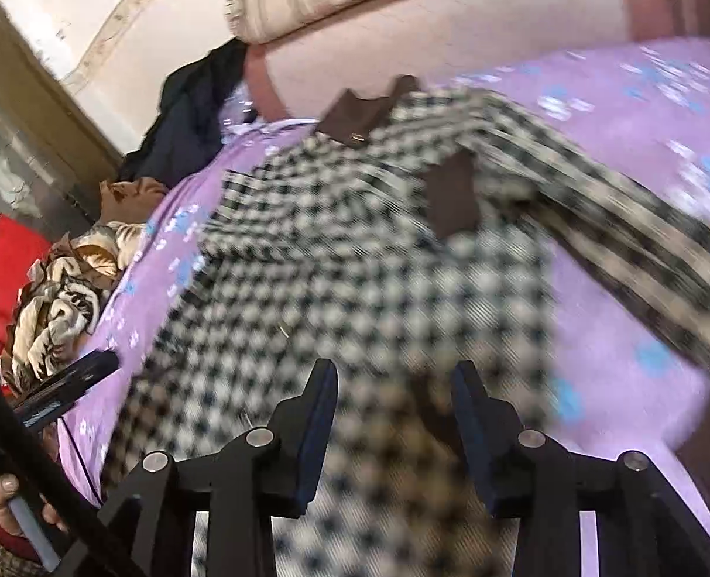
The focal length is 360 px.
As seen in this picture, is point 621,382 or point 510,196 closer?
point 621,382

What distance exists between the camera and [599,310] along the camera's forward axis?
7.62 inches

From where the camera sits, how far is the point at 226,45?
0.732 metres

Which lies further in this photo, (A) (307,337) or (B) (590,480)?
(A) (307,337)

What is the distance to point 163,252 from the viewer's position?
58.5cm

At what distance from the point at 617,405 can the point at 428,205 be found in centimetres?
21.7

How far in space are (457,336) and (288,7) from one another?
1.889 ft

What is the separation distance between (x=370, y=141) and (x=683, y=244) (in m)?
0.365

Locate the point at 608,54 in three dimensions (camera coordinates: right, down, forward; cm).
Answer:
(34.6, -32.8, 32.6)

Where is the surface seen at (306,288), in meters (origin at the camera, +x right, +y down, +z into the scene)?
(-0.046, 0.000, 0.338)

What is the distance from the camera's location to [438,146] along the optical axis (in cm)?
33.6

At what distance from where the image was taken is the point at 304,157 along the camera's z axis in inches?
19.17

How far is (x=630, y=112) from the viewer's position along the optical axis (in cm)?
25.2

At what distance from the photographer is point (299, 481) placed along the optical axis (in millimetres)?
71

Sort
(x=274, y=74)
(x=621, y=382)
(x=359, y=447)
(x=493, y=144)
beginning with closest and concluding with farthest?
(x=621, y=382) < (x=359, y=447) < (x=493, y=144) < (x=274, y=74)

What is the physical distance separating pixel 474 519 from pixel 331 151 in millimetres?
441

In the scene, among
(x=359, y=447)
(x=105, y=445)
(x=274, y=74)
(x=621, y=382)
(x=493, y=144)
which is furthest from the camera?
(x=274, y=74)

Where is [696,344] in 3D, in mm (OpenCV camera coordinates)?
(195, 37, 136)

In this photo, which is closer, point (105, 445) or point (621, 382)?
point (621, 382)

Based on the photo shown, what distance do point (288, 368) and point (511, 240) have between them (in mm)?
204

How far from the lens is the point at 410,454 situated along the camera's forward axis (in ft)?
0.678

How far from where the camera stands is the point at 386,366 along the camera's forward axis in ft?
0.823

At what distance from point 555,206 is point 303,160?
1.191ft
